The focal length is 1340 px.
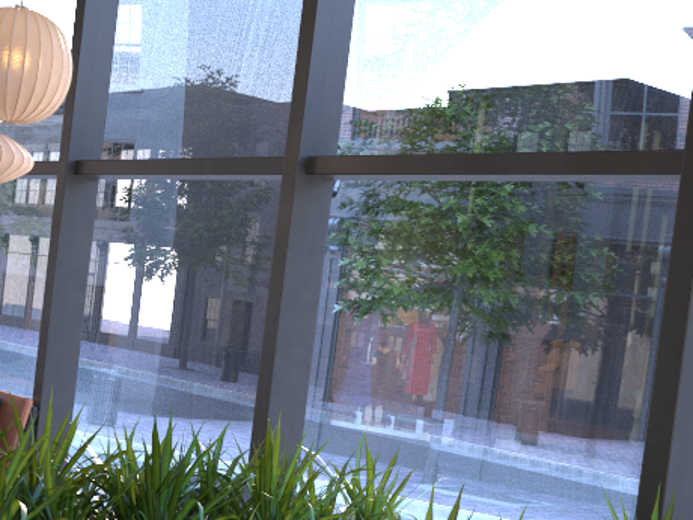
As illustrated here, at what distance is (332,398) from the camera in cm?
559

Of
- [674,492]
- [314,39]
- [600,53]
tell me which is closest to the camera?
[674,492]

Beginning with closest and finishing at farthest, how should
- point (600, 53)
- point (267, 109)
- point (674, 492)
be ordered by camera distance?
point (674, 492), point (600, 53), point (267, 109)

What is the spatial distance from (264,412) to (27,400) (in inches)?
80.6

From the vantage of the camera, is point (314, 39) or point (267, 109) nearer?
point (314, 39)

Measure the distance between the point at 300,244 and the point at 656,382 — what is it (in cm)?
201

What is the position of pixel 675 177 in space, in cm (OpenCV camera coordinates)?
(104, -26, 424)

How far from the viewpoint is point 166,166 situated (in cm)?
654

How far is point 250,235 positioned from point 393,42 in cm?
118

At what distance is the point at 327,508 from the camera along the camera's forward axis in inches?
177

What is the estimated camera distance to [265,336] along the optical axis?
5668mm

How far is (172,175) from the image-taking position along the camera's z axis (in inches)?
257

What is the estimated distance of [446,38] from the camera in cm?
531

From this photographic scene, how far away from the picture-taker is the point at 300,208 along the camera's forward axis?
566 cm

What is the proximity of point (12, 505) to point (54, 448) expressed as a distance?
21.8 inches

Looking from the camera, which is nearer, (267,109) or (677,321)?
(677,321)

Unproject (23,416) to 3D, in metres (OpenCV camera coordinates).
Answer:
(-1.73, 0.84, 7.13)

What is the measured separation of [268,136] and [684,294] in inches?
104

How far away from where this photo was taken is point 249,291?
615cm

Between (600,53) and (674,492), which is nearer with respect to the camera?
(674,492)

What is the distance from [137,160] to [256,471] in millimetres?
2764

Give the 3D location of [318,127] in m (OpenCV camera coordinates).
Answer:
(-0.12, -0.55, 5.70)

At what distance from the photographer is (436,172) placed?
5037mm
